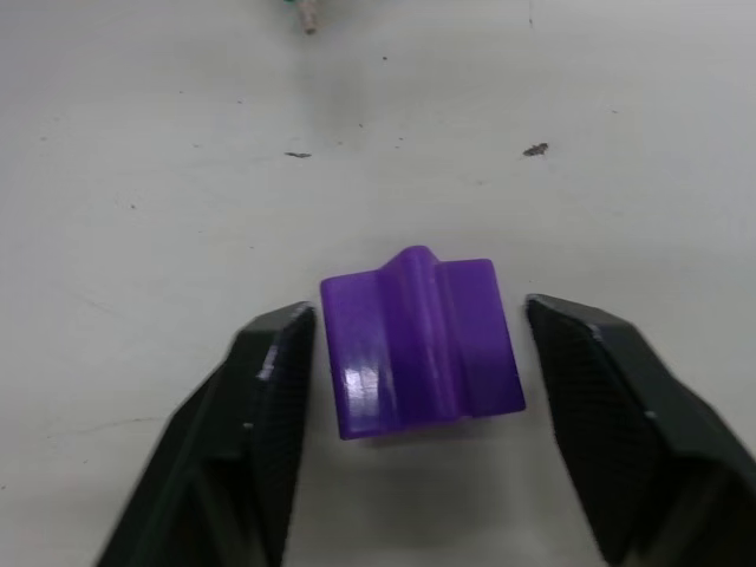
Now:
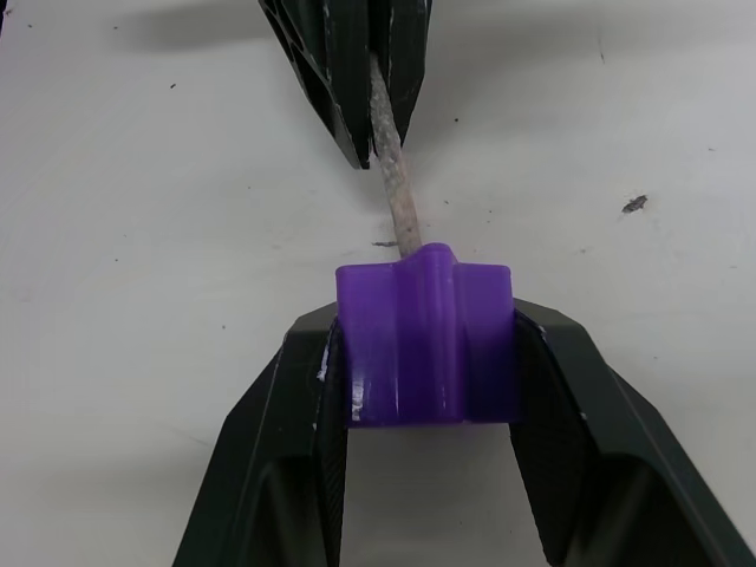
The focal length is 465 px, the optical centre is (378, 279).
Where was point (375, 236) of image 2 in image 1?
[290, 147]
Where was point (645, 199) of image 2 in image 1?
[546, 146]
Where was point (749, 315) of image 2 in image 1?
[623, 257]
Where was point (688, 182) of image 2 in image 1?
[589, 137]
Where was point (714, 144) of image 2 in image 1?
[619, 109]
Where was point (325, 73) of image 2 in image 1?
moved
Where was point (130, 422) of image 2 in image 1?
[29, 279]
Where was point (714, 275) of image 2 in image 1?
[597, 219]
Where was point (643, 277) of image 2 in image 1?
[532, 211]
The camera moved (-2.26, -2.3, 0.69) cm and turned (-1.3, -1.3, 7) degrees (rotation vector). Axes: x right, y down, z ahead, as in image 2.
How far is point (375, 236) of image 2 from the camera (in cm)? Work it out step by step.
Same point in image 1: (290, 147)
Lens distortion: small
With the camera's turn undone = (290, 147) rotated by (1.3, 1.3, -7) degrees = (284, 147)
Shift in x = 284 − 375 = -91 px
Pixels from centre = 284 − 378 = -94 px
Depth = (focal length × move right − pixels from centre × move ahead) ÷ shift = (465 × (-2.26) − (-94) × 0.69) ÷ (-91) = (-1050.9 − (-64.86)) ÷ (-91) = -986.04 ÷ (-91) = 10.8 cm
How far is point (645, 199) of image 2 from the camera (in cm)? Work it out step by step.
Same point in image 1: (546, 146)
Lens distortion: small
With the camera's turn undone = (546, 146) rotated by (1.3, 1.3, -7) degrees = (541, 113)
Shift in x = 541 − 645 = -104 px
Pixels from centre = 541 − 378 = 163 px
Depth = (focal length × move right − pixels from centre × move ahead) ÷ shift = (465 × (-2.26) − 163 × 0.69) ÷ (-104) = (-1050.9 − 112.47) ÷ (-104) = -1163.37 ÷ (-104) = 11.2 cm
